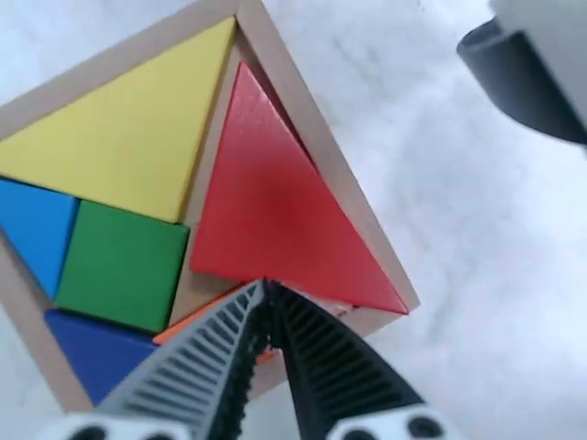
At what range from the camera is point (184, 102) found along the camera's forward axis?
0.447 ft

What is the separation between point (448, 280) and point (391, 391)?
0.07 metres

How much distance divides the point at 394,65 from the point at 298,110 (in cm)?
3.8

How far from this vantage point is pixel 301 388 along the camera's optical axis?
0.294 ft

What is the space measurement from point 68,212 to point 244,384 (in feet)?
0.28

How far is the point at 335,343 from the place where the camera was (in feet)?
0.32

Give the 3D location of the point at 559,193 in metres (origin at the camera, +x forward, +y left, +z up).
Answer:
(0.146, -0.093, 0.009)

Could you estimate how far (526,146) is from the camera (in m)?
0.15

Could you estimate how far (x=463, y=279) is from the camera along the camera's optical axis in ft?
0.48

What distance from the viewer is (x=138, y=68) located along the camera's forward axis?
0.14 metres

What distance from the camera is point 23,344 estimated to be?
0.14m

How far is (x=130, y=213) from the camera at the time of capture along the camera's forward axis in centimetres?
13.7

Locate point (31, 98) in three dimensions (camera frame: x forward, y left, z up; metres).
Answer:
(0.136, 0.086, 0.040)

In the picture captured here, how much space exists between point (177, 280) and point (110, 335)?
28 mm
